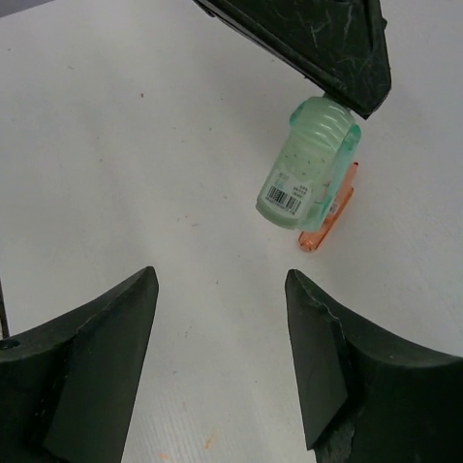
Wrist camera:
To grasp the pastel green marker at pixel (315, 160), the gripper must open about 2.6 cm.
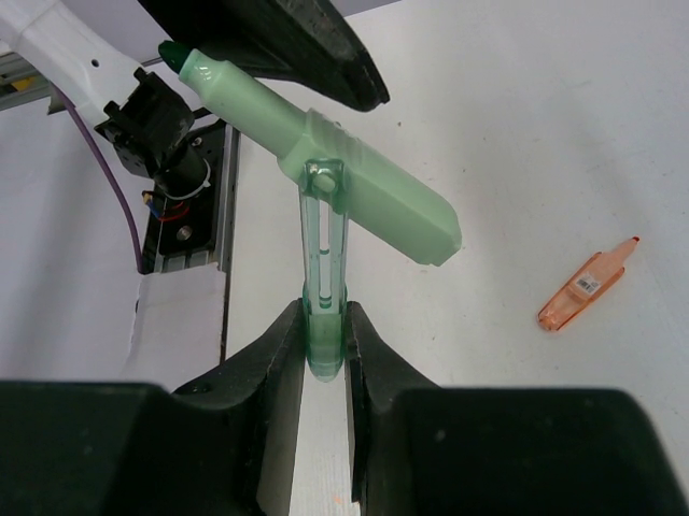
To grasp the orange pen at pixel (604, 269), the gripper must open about 2.6 cm.
